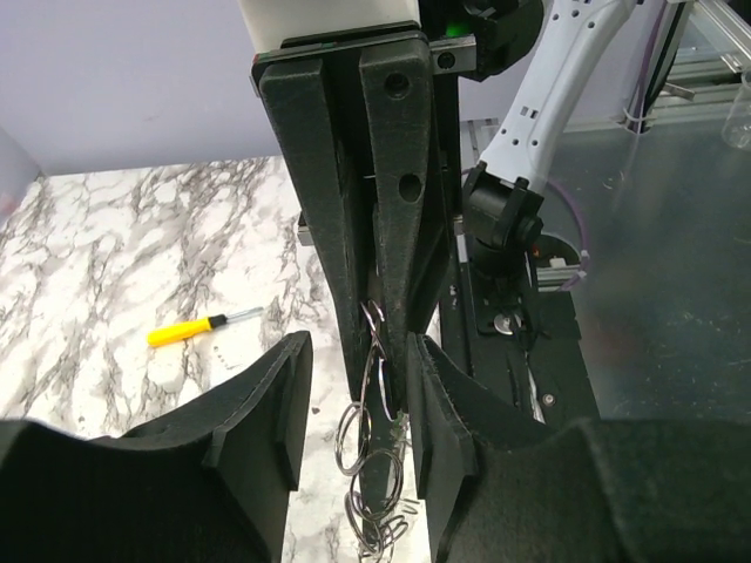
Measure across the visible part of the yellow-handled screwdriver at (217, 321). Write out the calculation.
Actual span: about 14.5 cm
Edge pixels: (147, 340), (263, 310)
Apparent span = sqrt((263 - 147)^2 + (340 - 310)^2) = 120 px
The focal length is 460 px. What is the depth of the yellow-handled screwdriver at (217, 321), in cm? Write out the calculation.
Distance from the camera = focal length * actual span / apparent span = 460 * 14.5 / 120 = 55.6 cm
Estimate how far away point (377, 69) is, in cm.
14.2
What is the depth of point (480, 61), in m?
0.25
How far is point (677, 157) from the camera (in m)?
0.67
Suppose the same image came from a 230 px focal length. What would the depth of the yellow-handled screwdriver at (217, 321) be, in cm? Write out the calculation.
Distance from the camera = focal length * actual span / apparent span = 230 * 14.5 / 120 = 27.8 cm
